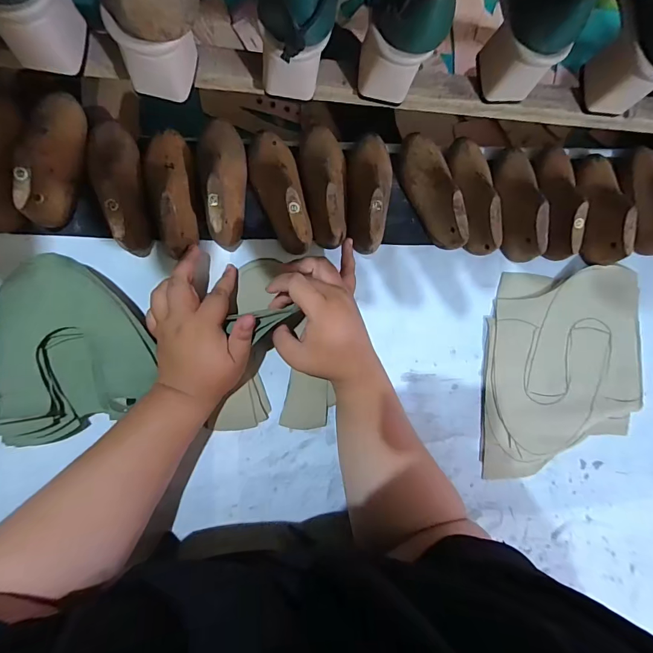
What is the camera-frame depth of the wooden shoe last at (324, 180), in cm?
41.0
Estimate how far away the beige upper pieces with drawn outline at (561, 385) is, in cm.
48.0
